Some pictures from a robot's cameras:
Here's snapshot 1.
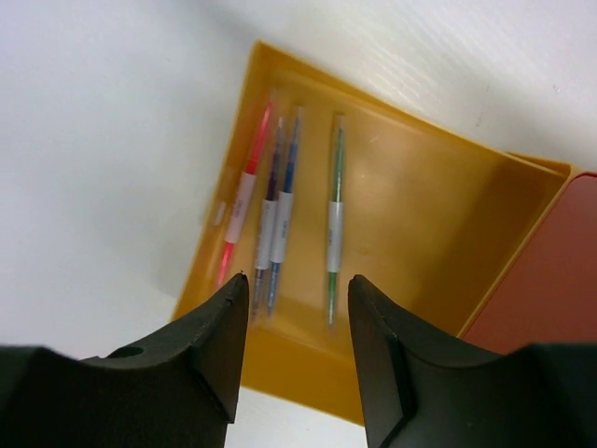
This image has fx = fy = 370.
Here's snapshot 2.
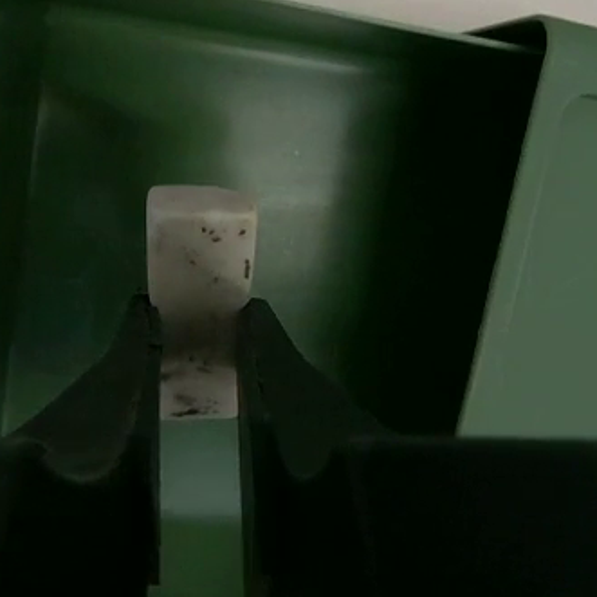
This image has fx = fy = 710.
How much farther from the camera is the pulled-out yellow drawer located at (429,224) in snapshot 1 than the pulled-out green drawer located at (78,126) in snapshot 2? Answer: 0.052 m.
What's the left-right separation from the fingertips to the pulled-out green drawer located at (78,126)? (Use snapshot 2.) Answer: Left: 0.034 m.
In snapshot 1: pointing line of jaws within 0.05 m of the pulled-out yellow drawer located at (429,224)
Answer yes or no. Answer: No.
